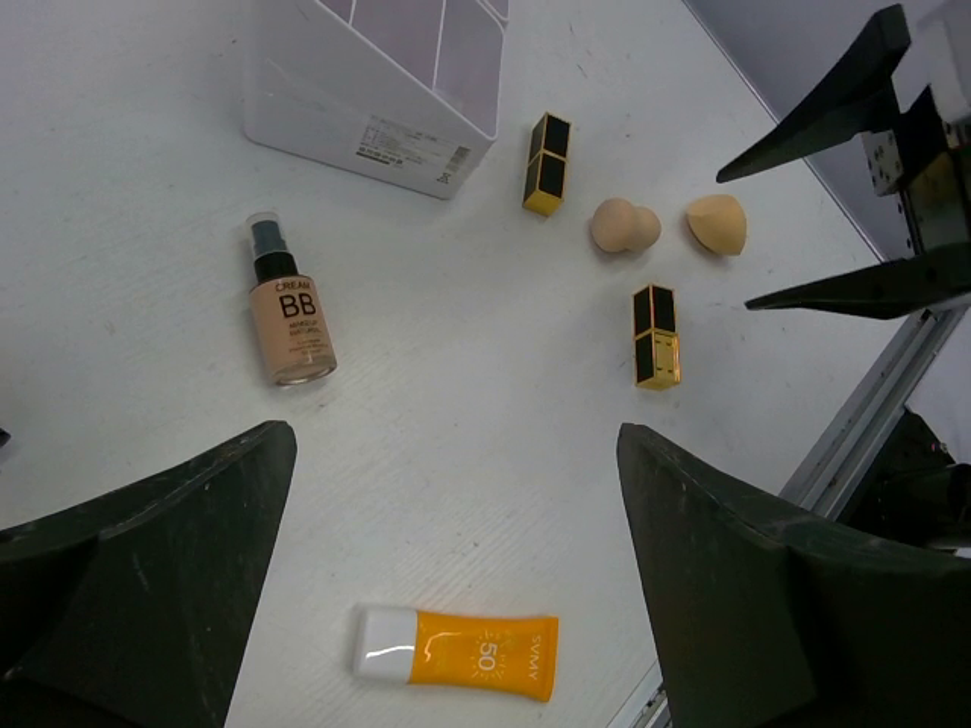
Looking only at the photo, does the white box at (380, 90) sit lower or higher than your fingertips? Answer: higher
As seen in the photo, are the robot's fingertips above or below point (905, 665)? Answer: above
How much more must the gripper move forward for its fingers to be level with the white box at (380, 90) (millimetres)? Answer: approx. 236 millimetres
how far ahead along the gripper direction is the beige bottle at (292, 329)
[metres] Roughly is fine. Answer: approx. 0.13 metres
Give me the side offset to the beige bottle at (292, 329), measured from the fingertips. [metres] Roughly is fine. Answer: 0.09 metres to the left
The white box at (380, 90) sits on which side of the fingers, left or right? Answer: left
